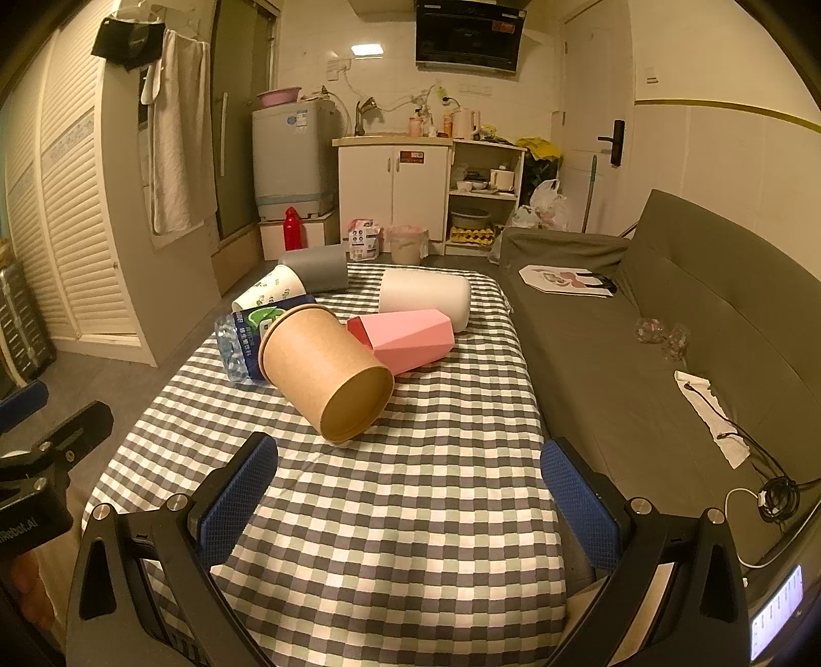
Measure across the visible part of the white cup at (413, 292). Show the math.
Physical size ≈ 10.3 cm
Edge pixels: (381, 284), (470, 307)
Size in pixels = √((470 - 381)² + (307 - 284)²) = 92 px
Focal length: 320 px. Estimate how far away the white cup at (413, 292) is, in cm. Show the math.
Distance from the camera = focal length · physical size / size in pixels = 320 · 10.3 / 92 = 35.8 cm
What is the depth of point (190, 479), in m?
0.195
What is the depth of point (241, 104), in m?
1.320
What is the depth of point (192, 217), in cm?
112.0
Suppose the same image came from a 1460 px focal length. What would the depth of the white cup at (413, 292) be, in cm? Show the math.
Distance from the camera = focal length · physical size / size in pixels = 1460 · 10.3 / 92 = 163.5 cm
